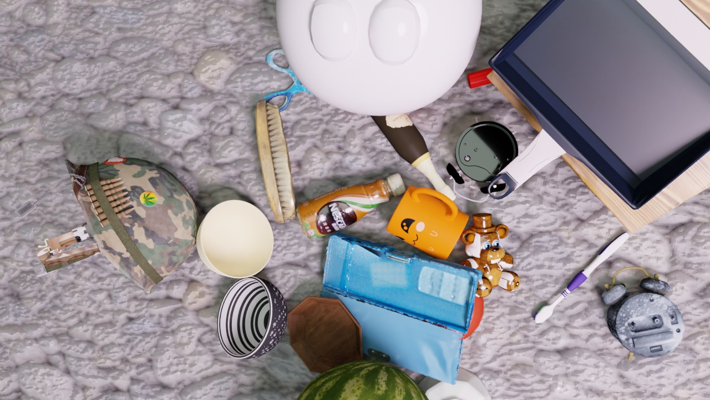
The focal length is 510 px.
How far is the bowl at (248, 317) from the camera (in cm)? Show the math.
Edges: (252, 276), (252, 357)
Actual size parallel to the image plane ≈ 12.4 cm
Apparent size = 357 - 276 = 81 px
Distance = focal length · actual size / apparent size = 510 · 12.4 / 81 = 78.1 cm
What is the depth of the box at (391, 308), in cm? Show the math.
Edges: (322, 288), (468, 327)
Actual size parallel to the image plane ≈ 22.2 cm
Apparent size = √((468 - 322)² + (327 - 288)²) = 151 px
Distance = focal length · actual size / apparent size = 510 · 22.2 / 151 = 75.0 cm
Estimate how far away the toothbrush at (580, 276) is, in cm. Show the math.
Edges: (535, 322), (626, 232)
Actual size parallel to the image plane ≈ 18.8 cm
Apparent size = √((626 - 535)² + (322 - 232)²) = 128 px
Distance = focal length · actual size / apparent size = 510 · 18.8 / 128 = 74.9 cm
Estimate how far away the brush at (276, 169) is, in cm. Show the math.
Edges: (263, 100), (285, 220)
Actual size parallel to the image plane ≈ 19.1 cm
Apparent size = √((285 - 263)² + (220 - 100)²) = 122 px
Distance = focal length · actual size / apparent size = 510 · 19.1 / 122 = 79.8 cm
